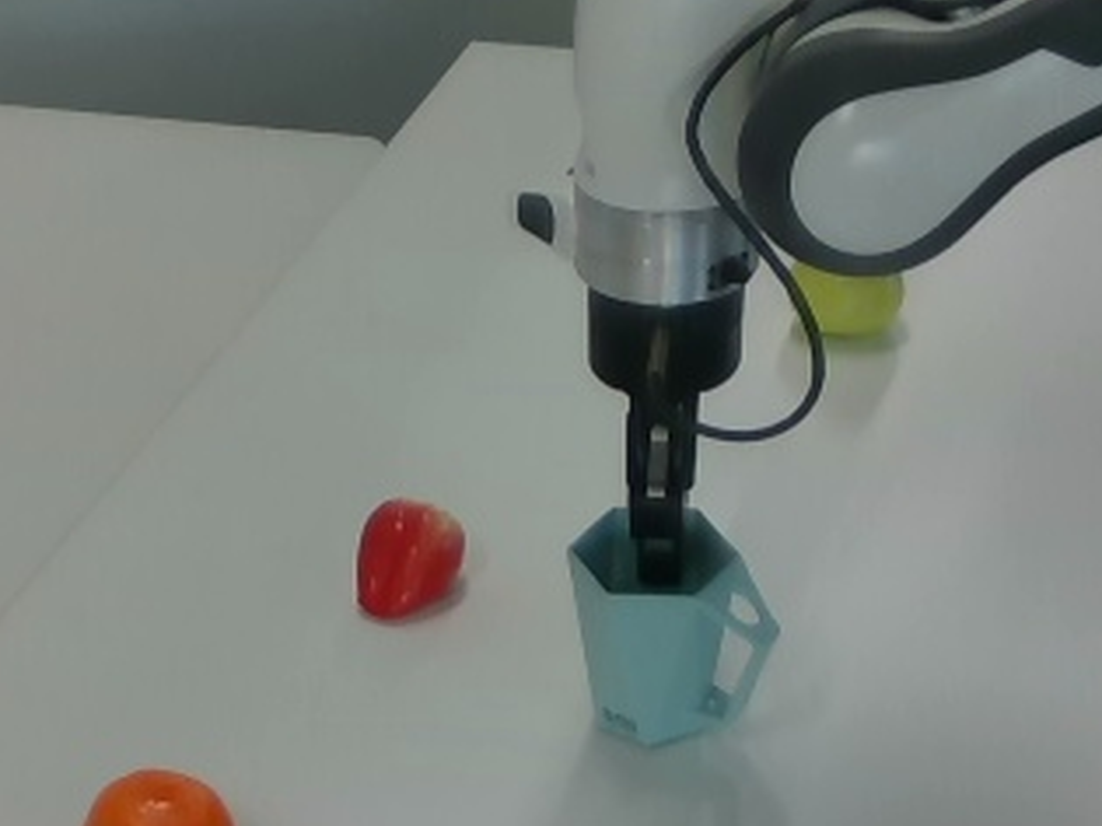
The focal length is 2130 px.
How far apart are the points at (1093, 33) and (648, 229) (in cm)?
21.7
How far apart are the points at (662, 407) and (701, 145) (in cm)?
13.5
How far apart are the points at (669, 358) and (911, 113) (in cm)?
20.5
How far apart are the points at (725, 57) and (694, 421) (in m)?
0.195
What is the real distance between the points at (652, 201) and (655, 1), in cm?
9.1
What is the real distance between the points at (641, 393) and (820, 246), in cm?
16.8
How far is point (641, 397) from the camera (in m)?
1.019
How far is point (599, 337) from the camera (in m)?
1.019
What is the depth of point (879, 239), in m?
0.851
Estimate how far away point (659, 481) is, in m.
1.024
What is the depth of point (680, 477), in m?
1.072
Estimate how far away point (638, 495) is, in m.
1.023
